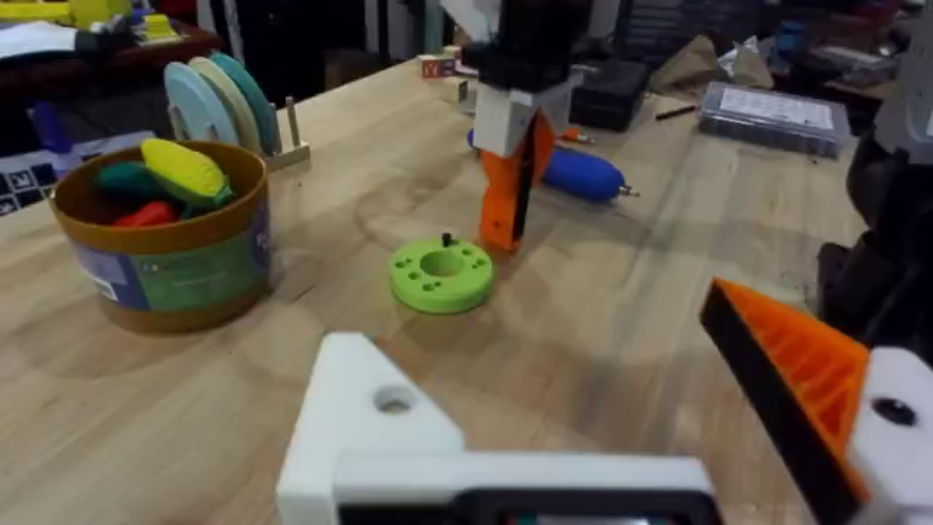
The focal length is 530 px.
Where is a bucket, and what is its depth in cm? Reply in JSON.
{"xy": [180, 271], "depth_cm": 36.5}
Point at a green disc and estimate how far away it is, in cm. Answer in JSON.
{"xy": [439, 276], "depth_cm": 46.4}
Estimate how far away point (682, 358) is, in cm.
40.5
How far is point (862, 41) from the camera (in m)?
1.357
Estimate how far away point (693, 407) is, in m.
0.366
